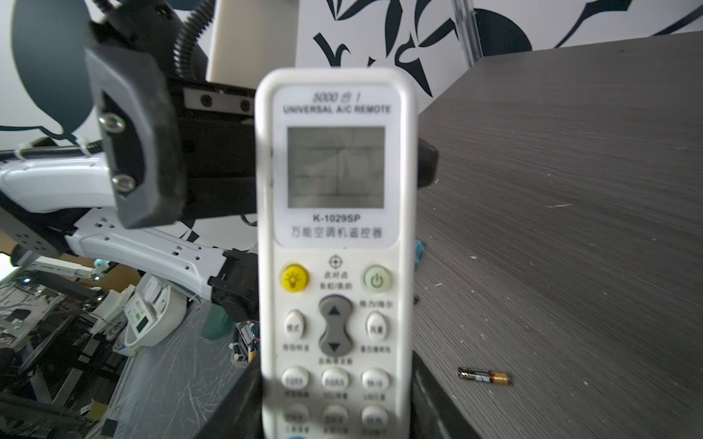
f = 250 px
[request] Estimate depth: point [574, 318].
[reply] approximately 9.3 in
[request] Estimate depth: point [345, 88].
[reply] approximately 2.8 in
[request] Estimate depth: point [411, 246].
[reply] approximately 2.9 in
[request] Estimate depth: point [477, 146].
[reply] approximately 18.2 in
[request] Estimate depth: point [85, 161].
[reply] approximately 10.0 in
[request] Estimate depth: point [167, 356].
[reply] approximately 24.2 in
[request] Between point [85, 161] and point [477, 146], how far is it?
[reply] approximately 22.5 in
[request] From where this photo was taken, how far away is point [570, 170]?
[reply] approximately 13.0 in
